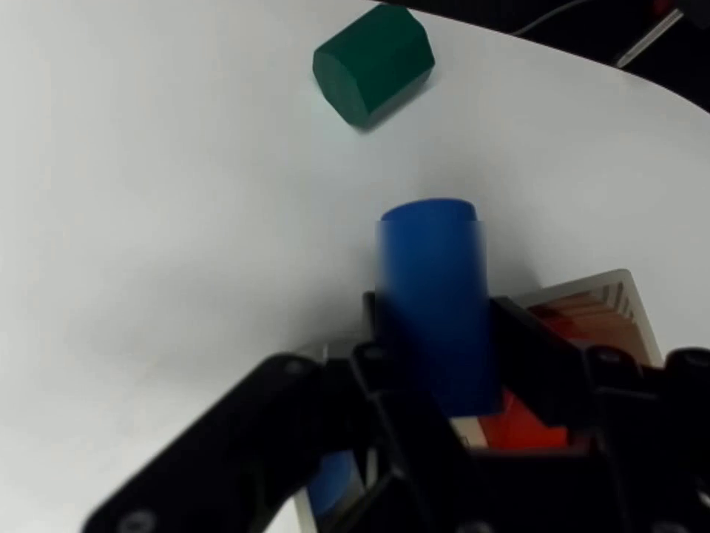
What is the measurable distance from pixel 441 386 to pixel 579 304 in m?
0.097

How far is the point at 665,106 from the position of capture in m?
0.287

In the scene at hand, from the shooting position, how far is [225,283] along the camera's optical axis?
0.241 meters

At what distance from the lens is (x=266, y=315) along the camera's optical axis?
9.46 inches

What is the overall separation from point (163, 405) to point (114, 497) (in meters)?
0.153

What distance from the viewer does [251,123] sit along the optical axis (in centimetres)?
25.7

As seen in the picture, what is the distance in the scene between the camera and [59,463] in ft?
0.715

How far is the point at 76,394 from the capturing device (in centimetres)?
22.4

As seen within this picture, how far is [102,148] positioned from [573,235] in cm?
22.6

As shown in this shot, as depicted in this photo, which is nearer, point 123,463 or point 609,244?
point 123,463

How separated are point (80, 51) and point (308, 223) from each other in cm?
13.5

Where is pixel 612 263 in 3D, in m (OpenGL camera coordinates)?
(0.124, 0.001, -0.266)

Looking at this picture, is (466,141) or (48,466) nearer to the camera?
(48,466)

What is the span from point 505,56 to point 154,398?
23.6 centimetres

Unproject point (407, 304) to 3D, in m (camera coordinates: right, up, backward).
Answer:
(0.015, -0.011, -0.154)

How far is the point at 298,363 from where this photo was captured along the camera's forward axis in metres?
0.119

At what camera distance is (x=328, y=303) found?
0.803ft

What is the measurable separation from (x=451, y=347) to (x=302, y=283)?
0.109 metres

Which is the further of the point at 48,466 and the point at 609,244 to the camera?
the point at 609,244

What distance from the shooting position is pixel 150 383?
0.228m

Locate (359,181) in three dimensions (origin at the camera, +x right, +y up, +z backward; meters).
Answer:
(0.002, 0.040, -0.258)
